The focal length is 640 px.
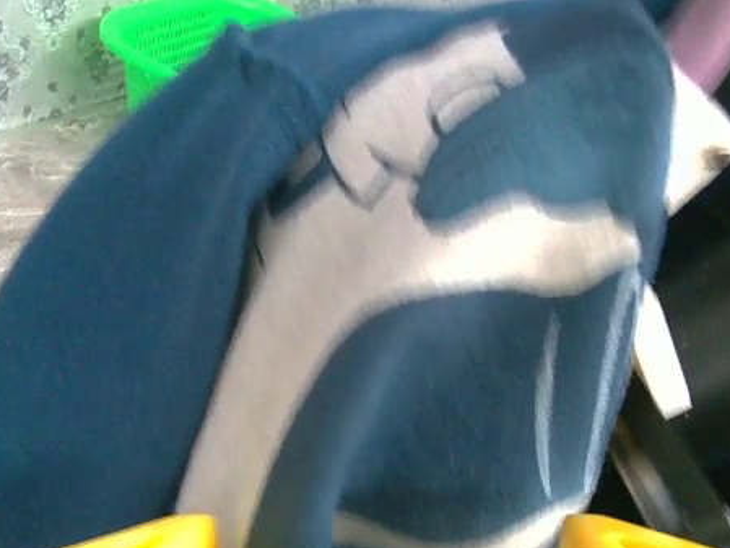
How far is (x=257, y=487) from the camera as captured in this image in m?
0.08

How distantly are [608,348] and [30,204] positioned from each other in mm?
511

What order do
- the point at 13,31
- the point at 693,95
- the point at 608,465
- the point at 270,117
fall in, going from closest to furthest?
the point at 693,95
the point at 270,117
the point at 608,465
the point at 13,31

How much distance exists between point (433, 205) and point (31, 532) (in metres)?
0.08

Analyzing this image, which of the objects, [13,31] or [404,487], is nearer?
[404,487]

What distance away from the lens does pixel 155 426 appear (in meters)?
0.09

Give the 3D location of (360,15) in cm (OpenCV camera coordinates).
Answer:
(-0.1, -3.9, 9.9)

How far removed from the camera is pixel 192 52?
67.8 centimetres

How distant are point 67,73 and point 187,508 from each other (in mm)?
618

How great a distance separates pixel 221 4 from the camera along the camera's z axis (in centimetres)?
69.9

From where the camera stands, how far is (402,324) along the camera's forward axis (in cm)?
7.4

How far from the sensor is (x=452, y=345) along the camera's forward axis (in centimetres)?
7.5

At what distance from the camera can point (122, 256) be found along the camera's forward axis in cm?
9.7

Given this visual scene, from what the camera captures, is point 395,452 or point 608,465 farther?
point 608,465

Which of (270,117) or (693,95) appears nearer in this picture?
(693,95)

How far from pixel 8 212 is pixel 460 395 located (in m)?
0.49

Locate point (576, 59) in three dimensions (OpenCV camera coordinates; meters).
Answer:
(0.023, -0.024, 0.071)

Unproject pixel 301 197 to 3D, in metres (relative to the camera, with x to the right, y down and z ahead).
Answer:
(-0.009, -0.010, 0.090)

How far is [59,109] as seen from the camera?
2.007 feet

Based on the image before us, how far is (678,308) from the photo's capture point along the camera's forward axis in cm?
12.7

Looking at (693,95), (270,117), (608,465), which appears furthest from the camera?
(608,465)

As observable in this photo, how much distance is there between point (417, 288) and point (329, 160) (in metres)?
0.03

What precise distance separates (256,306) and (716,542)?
0.08 metres
